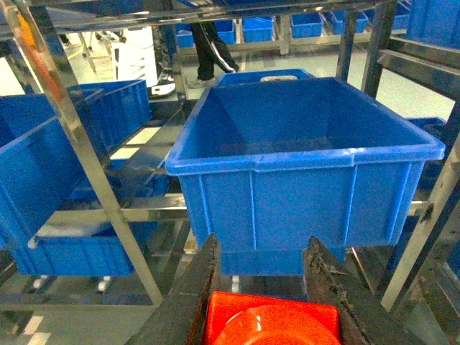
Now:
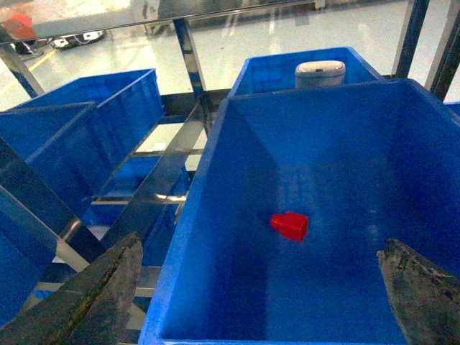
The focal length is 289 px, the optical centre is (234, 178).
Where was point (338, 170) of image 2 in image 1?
[290, 143]
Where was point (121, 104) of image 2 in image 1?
[120, 98]
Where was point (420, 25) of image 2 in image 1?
[350, 54]
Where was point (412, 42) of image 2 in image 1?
[345, 65]
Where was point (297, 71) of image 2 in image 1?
[261, 80]
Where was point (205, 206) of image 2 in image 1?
[196, 130]
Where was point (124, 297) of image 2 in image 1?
on the gripper
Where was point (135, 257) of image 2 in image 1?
on the gripper
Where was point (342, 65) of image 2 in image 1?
[295, 77]
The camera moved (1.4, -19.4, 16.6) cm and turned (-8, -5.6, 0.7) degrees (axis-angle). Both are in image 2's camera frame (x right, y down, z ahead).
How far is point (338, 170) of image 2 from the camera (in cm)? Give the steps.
Same point in image 1: (290, 143)
Lens distortion: small
With the camera's turn undone = (290, 143) rotated by (8, 5.6, -0.7) degrees = (321, 99)
Parallax in y = 99 − 170 = -71 px
Pixels from centre = 99 − 178 = -79 px
Depth = (focal length × move down − pixels from centre × move ahead) / parallax = (289 × (-19.4) − (-79) × 16.6) / (-71) = (-5606.6 − (-1311.4)) / (-71) = -4295.2 / (-71) = 60.5 cm
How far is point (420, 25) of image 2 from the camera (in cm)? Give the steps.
Same point in image 1: (350, 54)
Lens distortion: small
With the camera's turn undone = (350, 54) rotated by (8, 5.6, -0.7) degrees = (393, -7)
Parallax in y = -7 − 25 = -32 px
Pixels from centre = -7 − 178 = -185 px
Depth = (focal length × move down − pixels from centre × move ahead) / parallax = (289 × (-19.4) − (-185) × 16.6) / (-32) = (-5606.6 − (-3071)) / (-32) = -2535.6 / (-32) = 79.2 cm
